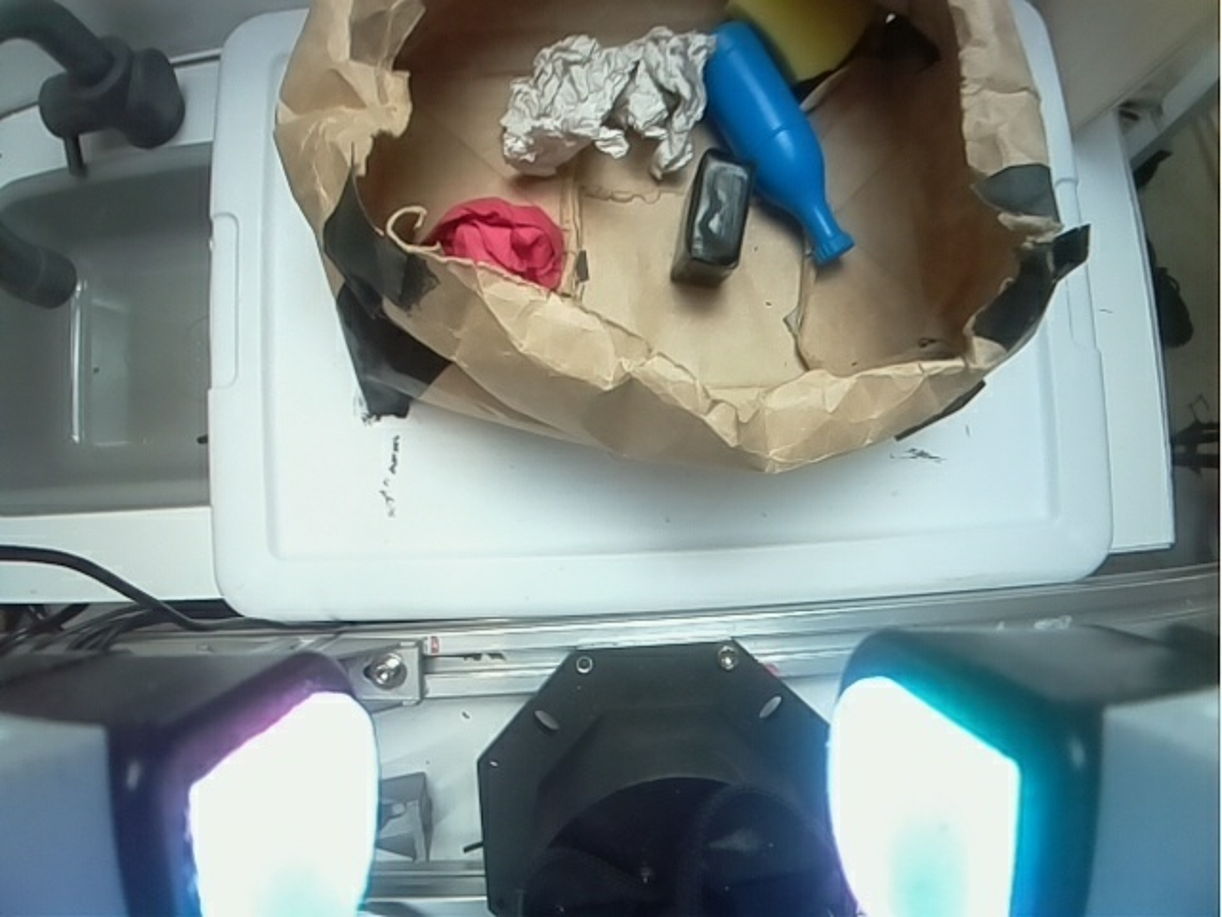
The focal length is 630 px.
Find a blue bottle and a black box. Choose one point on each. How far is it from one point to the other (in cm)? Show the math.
Blue bottle: pixel (774, 130), depth ≈ 26.2 cm
Black box: pixel (716, 214), depth ≈ 25.0 cm
Offset in the image plane ≈ 5.1 cm
Depth offset = 26.2 − 25.0 = 1.2 cm
Total distance = √(offset in the image plane² + depth offset²) = √(5.1² + 1.2²) = 5.2 cm
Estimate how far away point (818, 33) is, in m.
0.26
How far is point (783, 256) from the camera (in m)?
0.28
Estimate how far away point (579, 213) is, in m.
0.29
